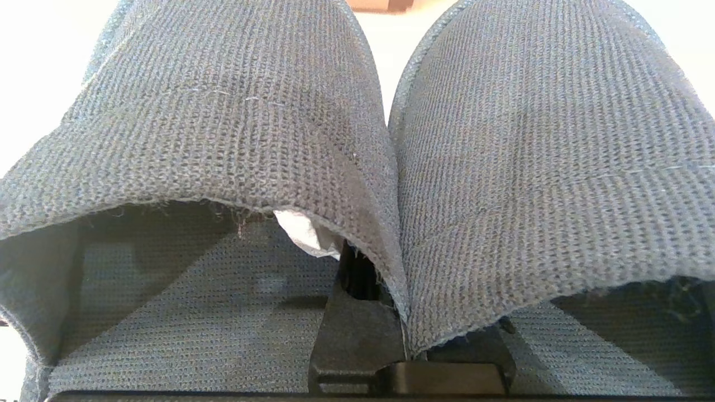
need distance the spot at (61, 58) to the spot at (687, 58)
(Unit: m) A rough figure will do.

approx. 1.00 m

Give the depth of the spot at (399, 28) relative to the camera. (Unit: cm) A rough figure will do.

approx. 58 cm

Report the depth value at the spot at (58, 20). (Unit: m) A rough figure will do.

approx. 0.57 m

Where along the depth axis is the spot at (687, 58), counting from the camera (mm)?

approx. 574 mm

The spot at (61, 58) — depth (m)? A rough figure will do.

approx. 0.57 m

